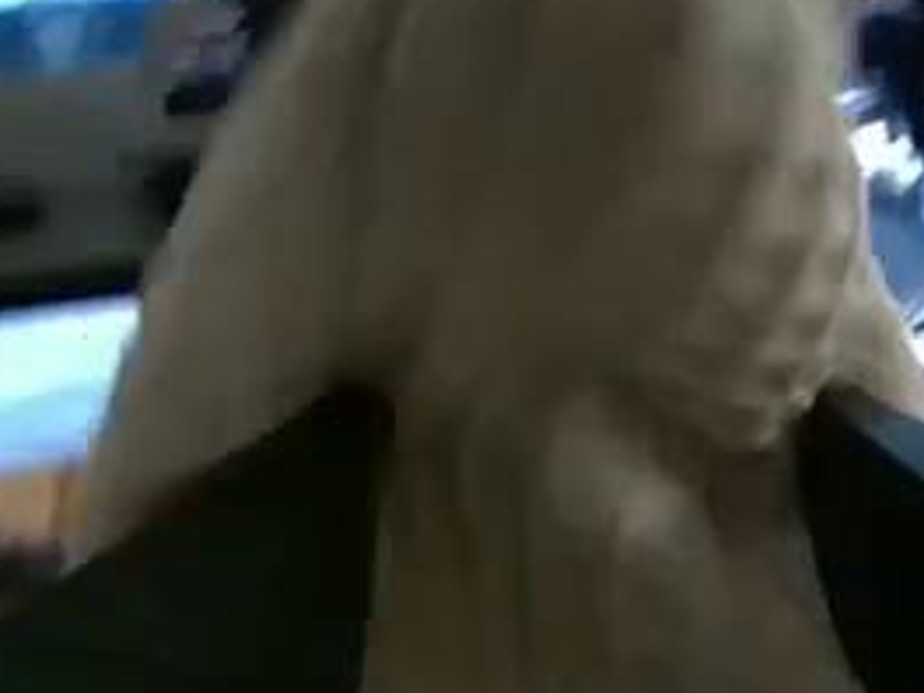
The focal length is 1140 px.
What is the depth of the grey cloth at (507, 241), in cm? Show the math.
Real span: about 6.2 cm
Edges: (166, 241), (866, 241)
Span in pixels = 866 - 166 = 700 px
Depth = focal length * real span / span in pixels = 1140 * 6.2 / 700 = 10.1 cm
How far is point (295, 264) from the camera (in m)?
0.097
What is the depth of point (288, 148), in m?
0.097
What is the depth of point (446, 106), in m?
0.094
